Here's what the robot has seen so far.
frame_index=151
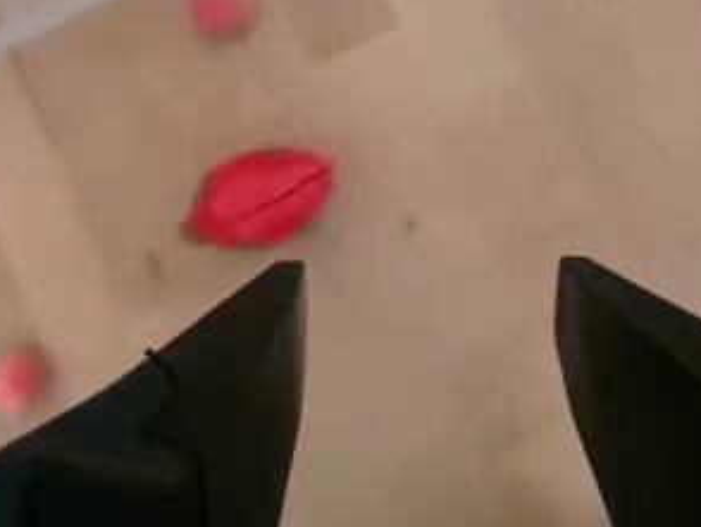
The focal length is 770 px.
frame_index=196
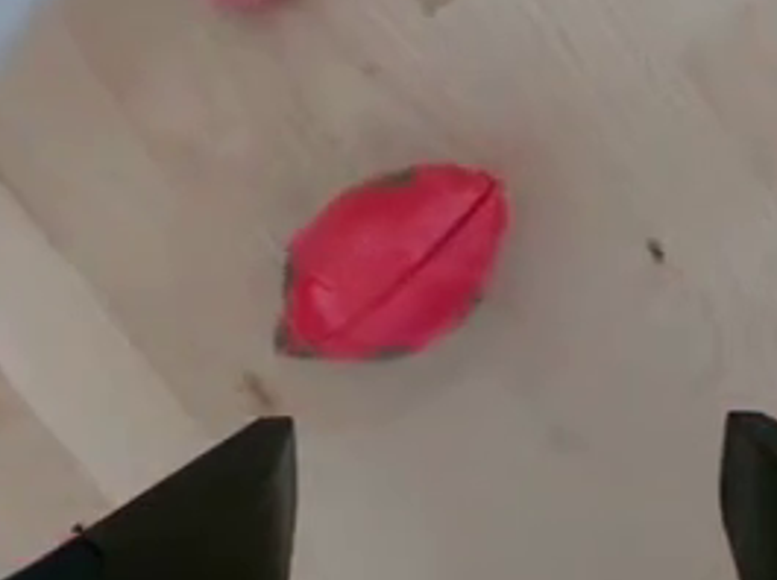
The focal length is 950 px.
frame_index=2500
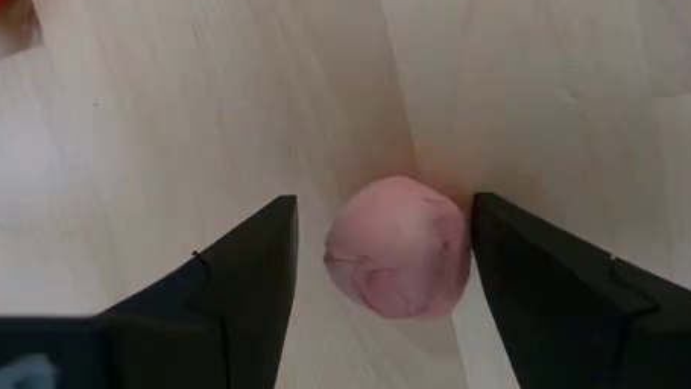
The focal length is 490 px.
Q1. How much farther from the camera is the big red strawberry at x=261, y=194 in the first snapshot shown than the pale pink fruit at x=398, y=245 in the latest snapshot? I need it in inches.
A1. 9.8 inches.

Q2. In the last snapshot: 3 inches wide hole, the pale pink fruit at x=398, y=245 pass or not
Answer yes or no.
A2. Yes.

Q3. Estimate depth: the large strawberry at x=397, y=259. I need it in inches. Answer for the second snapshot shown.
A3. 9.5 inches.

